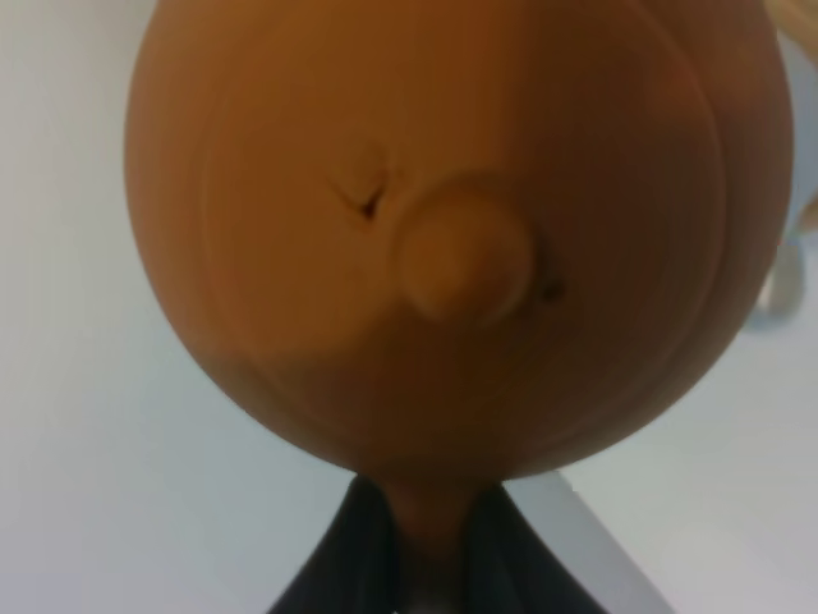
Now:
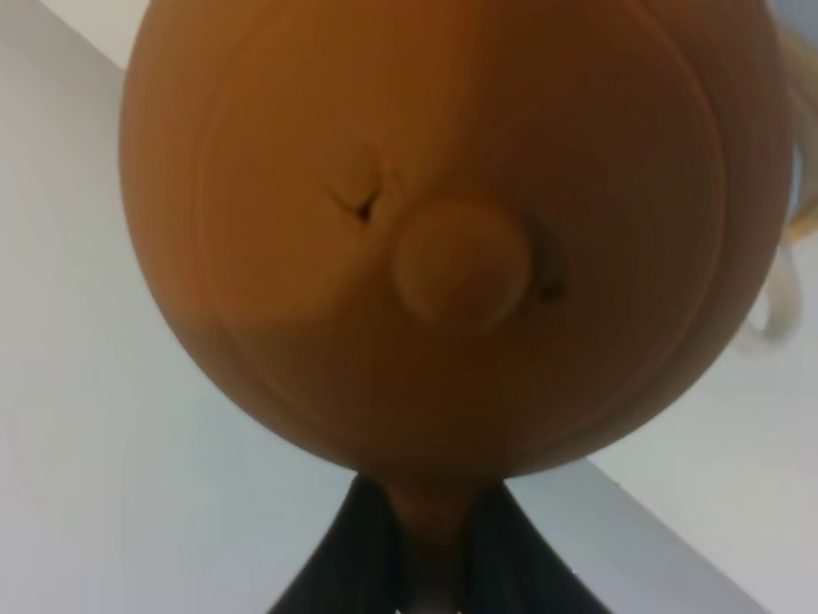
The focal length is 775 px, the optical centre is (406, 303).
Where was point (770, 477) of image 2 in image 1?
[698, 481]
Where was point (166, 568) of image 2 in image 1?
[60, 479]
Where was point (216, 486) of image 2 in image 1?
[132, 400]
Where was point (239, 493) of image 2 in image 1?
[155, 411]
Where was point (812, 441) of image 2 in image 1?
[750, 448]
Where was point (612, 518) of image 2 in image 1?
[531, 503]
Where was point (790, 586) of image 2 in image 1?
[690, 598]
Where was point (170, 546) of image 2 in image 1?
[69, 456]
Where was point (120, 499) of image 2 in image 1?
[24, 396]
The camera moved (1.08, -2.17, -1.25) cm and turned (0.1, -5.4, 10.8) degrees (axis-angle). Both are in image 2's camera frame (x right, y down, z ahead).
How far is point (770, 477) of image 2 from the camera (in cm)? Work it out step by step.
Same point in image 1: (698, 481)
Lens distortion: small
Without the rotation = (698, 481) rotated by (-0.1, 5.4, -10.8) degrees = (815, 423)
Shift in y = 423 - 477 = -54 px
Pixels from centre = 423 - 303 = 120 px
Depth = (focal length * move down - pixels from centre * move ahead) / shift = (775 * (-2.17) - 120 * (-1.25)) / (-54) = (-1681.75 - (-150)) / (-54) = -1531.75 / (-54) = 28.4 cm
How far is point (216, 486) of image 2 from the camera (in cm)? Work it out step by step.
Same point in image 1: (132, 400)
Lens distortion: small
Without the rotation = (132, 400) rotated by (-0.1, 5.4, -10.8) degrees = (234, 440)
Shift in y = 440 - 486 = -46 px
Pixels from centre = 440 - 303 = 137 px
Depth = (focal length * move down - pixels from centre * move ahead) / shift = (775 * (-2.17) - 137 * (-1.25)) / (-46) = (-1681.75 - (-171.25)) / (-46) = -1510.5 / (-46) = 32.8 cm
